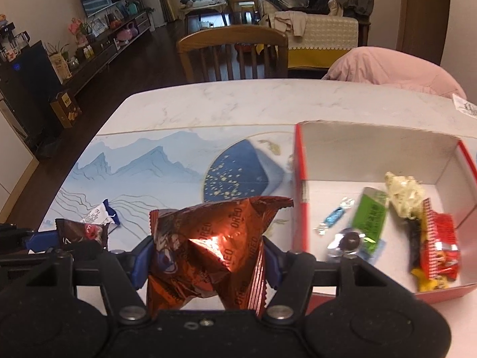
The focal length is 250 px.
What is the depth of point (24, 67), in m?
1.538
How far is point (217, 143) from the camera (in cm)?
45.4
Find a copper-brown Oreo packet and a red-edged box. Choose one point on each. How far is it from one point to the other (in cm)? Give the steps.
Copper-brown Oreo packet: pixel (209, 251), depth ≈ 11.1 cm
Red-edged box: pixel (340, 159), depth ≈ 31.7 cm
Gap across the image ≈ 19.6 cm
Depth gap = 31.7 - 11.1 = 20.6 cm
Total distance = √(gap across the image² + depth gap²) = √(19.6² + 20.6²) = 28.4 cm
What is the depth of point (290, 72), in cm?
180.4
